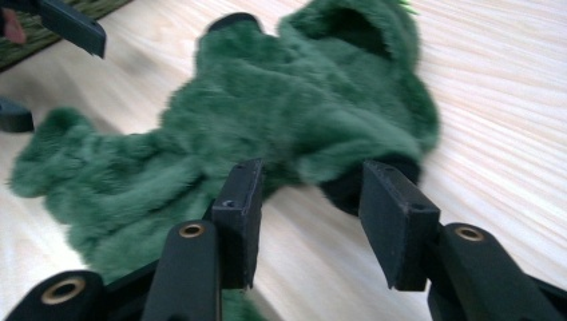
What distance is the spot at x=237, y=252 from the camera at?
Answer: ~0.073 metres
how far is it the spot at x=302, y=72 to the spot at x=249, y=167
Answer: ~0.095 metres
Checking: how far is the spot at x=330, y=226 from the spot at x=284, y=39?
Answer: ~0.129 metres
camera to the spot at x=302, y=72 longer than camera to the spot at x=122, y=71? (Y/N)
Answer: N
